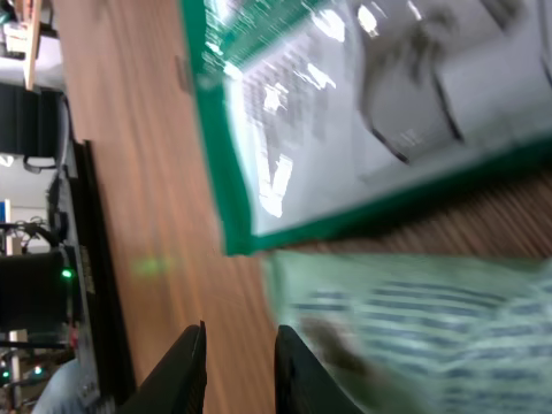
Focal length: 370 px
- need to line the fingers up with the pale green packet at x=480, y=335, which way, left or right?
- For the pale green packet at x=480, y=335, it's right.
